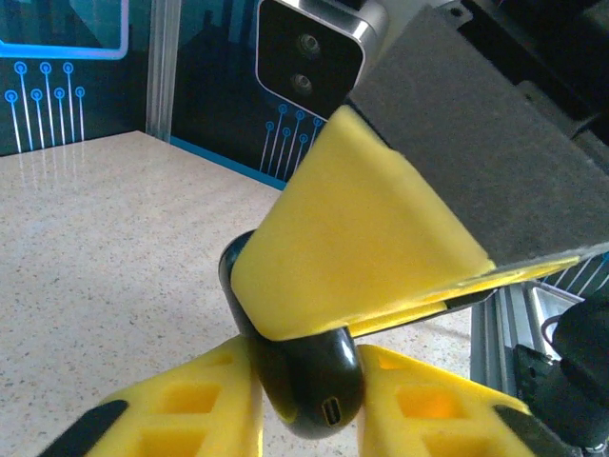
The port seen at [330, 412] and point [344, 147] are 4.5 centimetres apart.
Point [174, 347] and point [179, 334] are 1.6 centimetres apart.
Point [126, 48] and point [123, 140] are 16.7 centimetres apart.
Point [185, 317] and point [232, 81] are 50.8 centimetres apart.
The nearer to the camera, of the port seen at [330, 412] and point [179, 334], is the port seen at [330, 412].
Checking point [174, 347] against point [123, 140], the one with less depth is point [174, 347].
